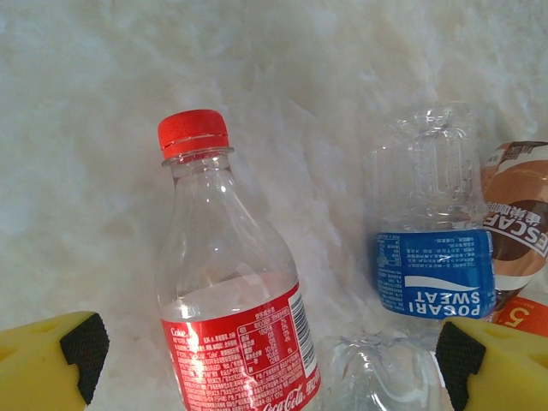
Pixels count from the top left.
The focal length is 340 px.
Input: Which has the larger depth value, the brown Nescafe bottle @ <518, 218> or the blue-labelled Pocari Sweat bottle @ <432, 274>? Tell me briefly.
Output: My answer is the brown Nescafe bottle.
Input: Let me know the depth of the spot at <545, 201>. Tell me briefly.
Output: 0.214 m or so.
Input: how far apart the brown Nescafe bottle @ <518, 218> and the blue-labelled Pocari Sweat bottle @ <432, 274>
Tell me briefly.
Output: My estimate is 0.088 m.
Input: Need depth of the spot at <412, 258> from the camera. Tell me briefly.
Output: I'd say 0.182 m.
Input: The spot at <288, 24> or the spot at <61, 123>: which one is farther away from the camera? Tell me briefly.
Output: I think the spot at <288, 24>.
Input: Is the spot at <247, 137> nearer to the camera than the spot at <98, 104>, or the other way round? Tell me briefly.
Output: It's the spot at <98, 104>.
